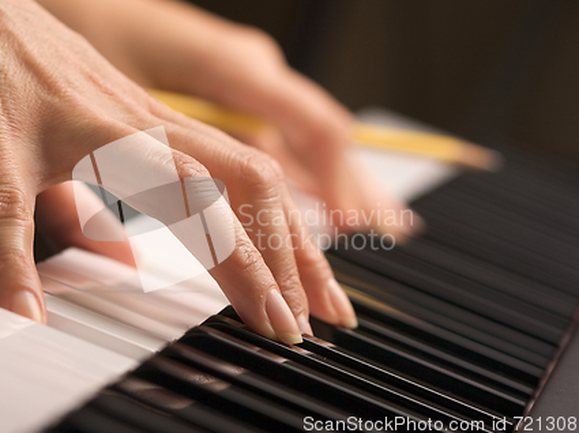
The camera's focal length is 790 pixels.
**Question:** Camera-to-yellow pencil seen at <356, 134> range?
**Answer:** 408 millimeters

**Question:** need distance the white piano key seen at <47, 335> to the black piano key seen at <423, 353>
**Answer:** 102 millimeters

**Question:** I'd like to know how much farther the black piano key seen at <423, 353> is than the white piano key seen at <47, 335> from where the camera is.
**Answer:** 40 millimeters

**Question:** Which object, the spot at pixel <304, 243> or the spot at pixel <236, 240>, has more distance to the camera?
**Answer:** The spot at pixel <304, 243>

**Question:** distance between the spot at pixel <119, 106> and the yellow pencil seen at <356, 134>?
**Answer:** 201 millimeters

